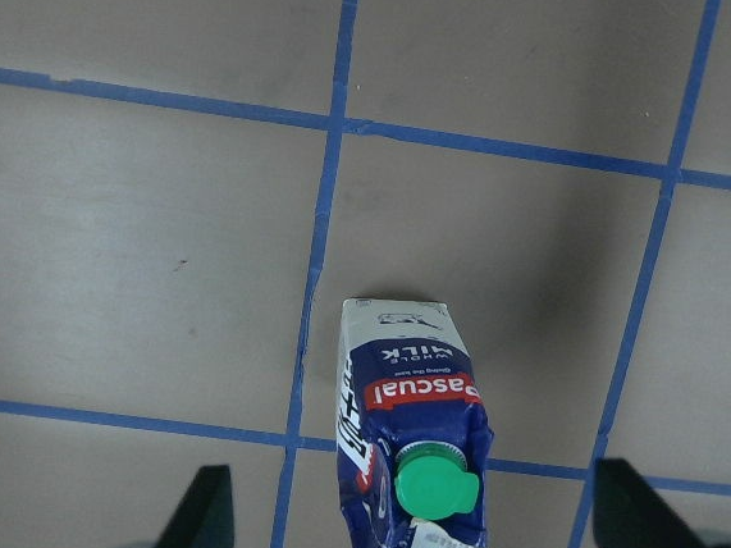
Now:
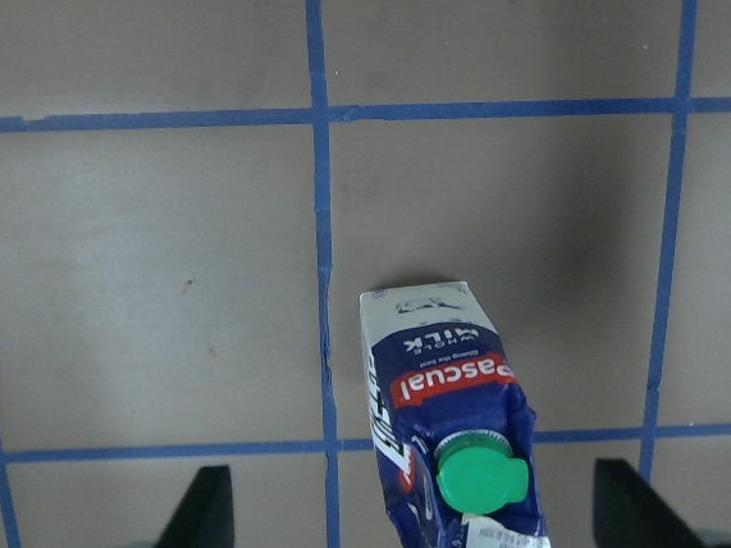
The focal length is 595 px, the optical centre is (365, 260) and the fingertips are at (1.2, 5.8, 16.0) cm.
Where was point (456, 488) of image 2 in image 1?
[411, 492]
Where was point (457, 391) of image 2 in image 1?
[426, 402]
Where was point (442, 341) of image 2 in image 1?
[418, 355]
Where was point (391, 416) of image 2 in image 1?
[361, 417]
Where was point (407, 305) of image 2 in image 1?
[389, 317]
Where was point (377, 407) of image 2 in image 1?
[346, 408]
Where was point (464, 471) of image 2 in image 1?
[420, 478]
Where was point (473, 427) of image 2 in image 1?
[435, 438]
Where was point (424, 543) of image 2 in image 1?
[373, 539]
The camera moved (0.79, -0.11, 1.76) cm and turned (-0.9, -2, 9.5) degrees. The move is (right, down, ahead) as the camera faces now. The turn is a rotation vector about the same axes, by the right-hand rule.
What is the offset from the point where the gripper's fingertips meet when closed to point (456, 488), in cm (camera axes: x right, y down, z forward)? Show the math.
In image 1: (411, 492)
Lens distortion: small
With the camera's turn undone = (411, 492) rotated by (0.9, 2, -9.5) degrees = (468, 470)
Parallax in y = 470 - 488 = -18 px
Pixels from centre = 470 - 260 = 210 px
Depth = (focal length * move down - pixels from centre * move ahead) / parallax = (595 * (-0.11) - 210 * 1.76) / (-18) = (-65.45 - 369.6) / (-18) = -435.05 / (-18) = 24.2 cm
Right of the camera = (x - centre x) * depth / focal length = (456 - 365) * 24.2 / 595 = 3.7 cm
Down from the camera = (y - centre y) * depth / focal length = (488 - 260) * 24.2 / 595 = 9.3 cm
From the fingertips = (right, down, depth) - fingertips = (3.7, 9.3, 24.2) - (1.2, 5.8, 16.0) = (2.5, 3.5, 8.2) cm
If I closed now, would that point be between the fingertips? no
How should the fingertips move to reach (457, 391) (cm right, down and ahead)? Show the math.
In image 1: (426, 402)
Lens distortion: small
With the camera's turn undone = (426, 402) rotated by (0.9, 2, -9.5) degrees = (469, 379)
Parallax in x = 469 - 457 = 12 px
Pixels from centre = 469 - 365 = 104 px
Depth = (focal length * move right - pixels from centre * move ahead) / parallax = (595 * 0.79 - 104 * 1.76) / 12 = (470.05 - 183.04) / 12 = 287.01 / 12 = 23.9 cm
Right of the camera = (x - centre x) * depth / focal length = (457 - 365) * 23.9 / 595 = 3.7 cm
Down from the camera = (y - centre y) * depth / focal length = (391 - 260) * 23.9 / 595 = 5.3 cm
From the fingertips = (right, down, depth) - fingertips = (3.7, 5.3, 23.9) - (1.2, 5.8, 16.0) = (2.5, -0.5, 7.9) cm
If I closed now, would that point be between the fingertips? no
